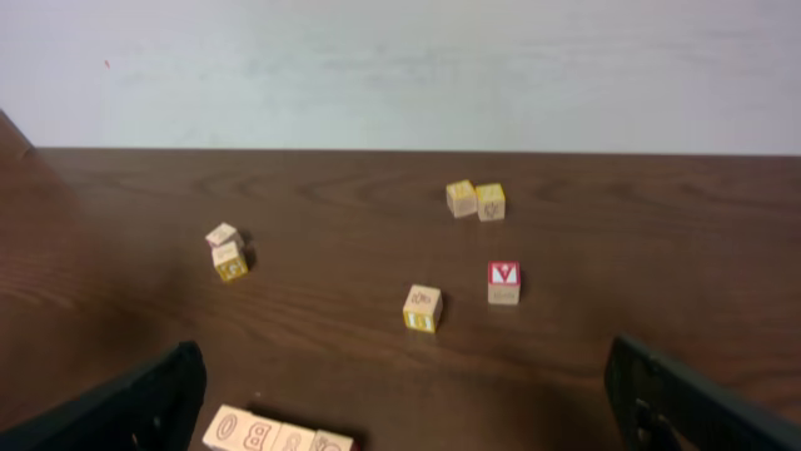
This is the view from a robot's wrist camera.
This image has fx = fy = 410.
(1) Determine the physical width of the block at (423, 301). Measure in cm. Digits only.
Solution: 3.5
